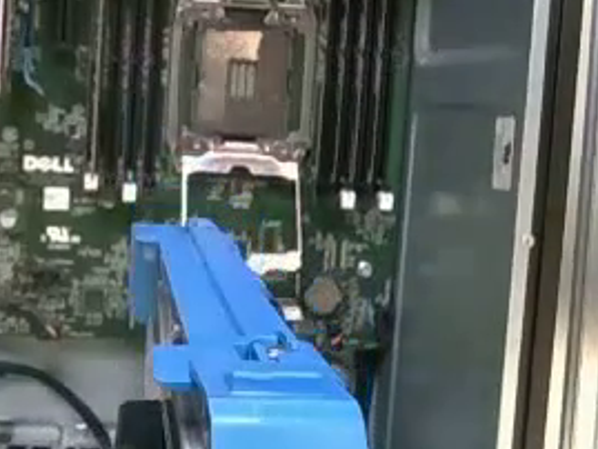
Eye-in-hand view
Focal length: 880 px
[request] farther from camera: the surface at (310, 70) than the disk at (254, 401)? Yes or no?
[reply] Yes.
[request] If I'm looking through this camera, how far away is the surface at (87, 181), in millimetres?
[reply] The surface at (87, 181) sits about 446 millimeters away.
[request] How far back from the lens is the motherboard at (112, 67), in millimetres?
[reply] The motherboard at (112, 67) sits about 454 millimeters away.
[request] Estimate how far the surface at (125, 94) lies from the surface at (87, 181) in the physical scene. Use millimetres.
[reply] About 51 millimeters apart.
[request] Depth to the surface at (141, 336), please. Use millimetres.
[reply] About 480 millimeters.
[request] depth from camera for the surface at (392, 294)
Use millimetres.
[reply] I'd estimate 512 millimeters.
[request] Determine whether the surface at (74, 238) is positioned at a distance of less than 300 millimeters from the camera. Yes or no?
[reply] No.
